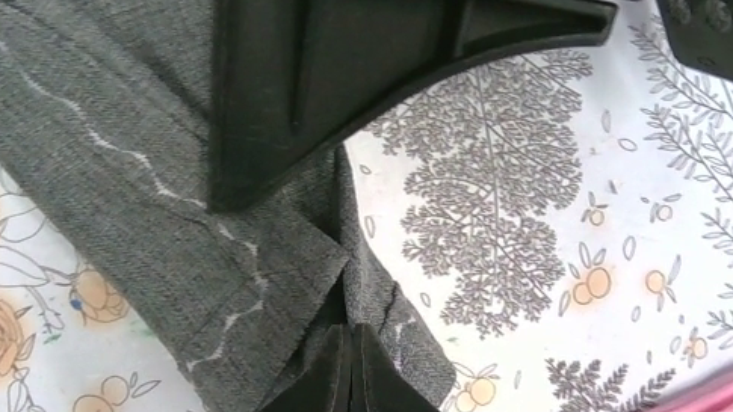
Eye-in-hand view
If the end effector travels 5.1 cm straight along where it's pointed, does it stop short of the grey napkin seen at (58, 14)?
Yep.
For the grey napkin seen at (58, 14), what's the left/right correction for the gripper? Reply in plain English.
9.0 cm left, more or less.
